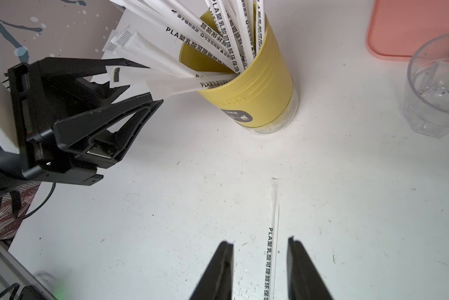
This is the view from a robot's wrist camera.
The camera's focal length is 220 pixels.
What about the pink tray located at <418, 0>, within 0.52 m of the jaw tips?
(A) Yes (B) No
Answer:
A
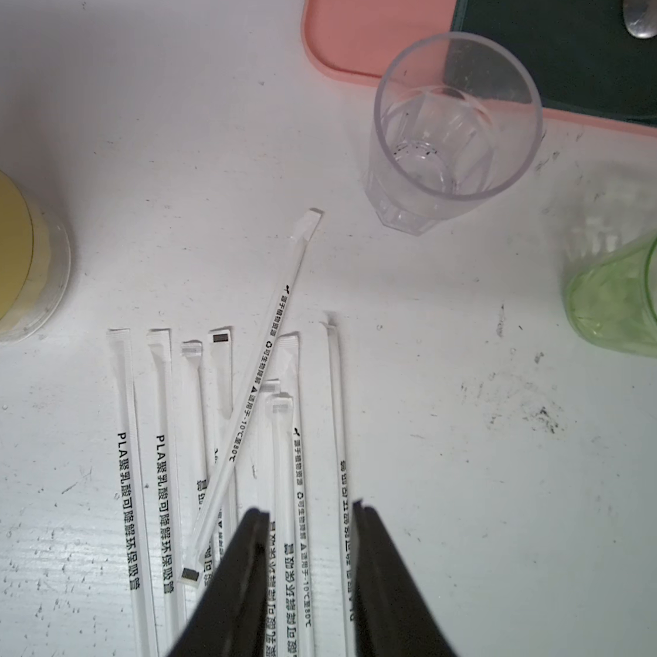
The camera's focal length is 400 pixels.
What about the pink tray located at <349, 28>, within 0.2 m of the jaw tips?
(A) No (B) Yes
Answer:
A
